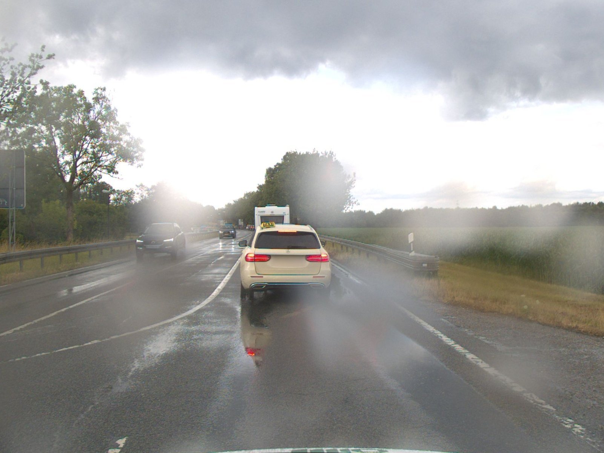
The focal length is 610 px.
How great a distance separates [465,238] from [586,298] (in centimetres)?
1820

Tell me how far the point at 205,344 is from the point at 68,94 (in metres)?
35.6

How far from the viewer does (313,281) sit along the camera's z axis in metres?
11.5

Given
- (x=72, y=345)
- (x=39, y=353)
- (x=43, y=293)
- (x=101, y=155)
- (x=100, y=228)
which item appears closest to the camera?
(x=39, y=353)

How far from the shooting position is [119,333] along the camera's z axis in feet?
28.6

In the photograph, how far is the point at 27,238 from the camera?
58997 millimetres

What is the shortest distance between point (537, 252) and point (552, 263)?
1803mm

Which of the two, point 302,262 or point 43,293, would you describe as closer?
point 302,262

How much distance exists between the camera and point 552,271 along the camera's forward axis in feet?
74.7

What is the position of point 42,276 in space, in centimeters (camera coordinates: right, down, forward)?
(-837, 156, 1978)

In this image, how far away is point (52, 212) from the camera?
65.1 m

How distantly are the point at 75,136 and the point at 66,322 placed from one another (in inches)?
1438

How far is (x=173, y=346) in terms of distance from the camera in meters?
7.71

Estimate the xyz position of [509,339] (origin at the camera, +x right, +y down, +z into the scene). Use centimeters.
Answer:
(282, 146, 829)

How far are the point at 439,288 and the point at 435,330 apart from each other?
4269mm

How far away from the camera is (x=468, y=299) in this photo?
11.7 meters

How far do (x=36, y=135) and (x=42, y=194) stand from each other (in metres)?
19.0

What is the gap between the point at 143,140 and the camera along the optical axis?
43.2 meters

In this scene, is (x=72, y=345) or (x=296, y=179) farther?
(x=296, y=179)

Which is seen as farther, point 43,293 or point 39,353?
point 43,293

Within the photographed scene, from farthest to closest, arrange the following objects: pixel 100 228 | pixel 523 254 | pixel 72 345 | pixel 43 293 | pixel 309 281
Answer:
pixel 100 228 > pixel 523 254 > pixel 43 293 > pixel 309 281 > pixel 72 345

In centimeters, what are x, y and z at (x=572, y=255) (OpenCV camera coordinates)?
(947, 95, 2129)

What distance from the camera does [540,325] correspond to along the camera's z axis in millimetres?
9613
